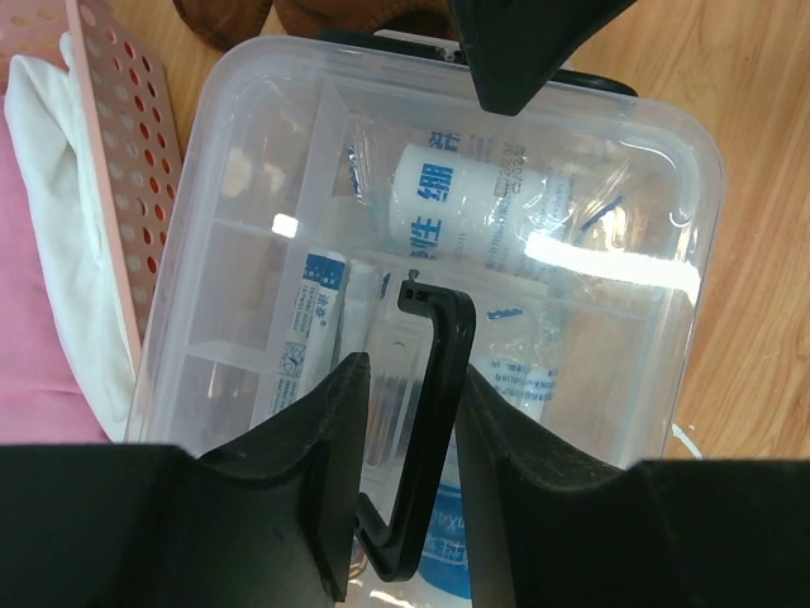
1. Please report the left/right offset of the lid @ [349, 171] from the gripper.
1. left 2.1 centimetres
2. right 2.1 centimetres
1
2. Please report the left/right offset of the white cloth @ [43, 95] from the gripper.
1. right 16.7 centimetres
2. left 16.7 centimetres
2
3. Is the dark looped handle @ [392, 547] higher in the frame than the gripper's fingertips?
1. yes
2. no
2
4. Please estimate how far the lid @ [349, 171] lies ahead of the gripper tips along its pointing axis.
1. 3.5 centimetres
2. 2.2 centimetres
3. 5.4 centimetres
3
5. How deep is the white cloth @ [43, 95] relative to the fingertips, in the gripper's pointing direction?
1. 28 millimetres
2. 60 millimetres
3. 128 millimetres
3
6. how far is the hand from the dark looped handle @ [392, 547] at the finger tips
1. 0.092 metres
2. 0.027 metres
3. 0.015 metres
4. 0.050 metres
4
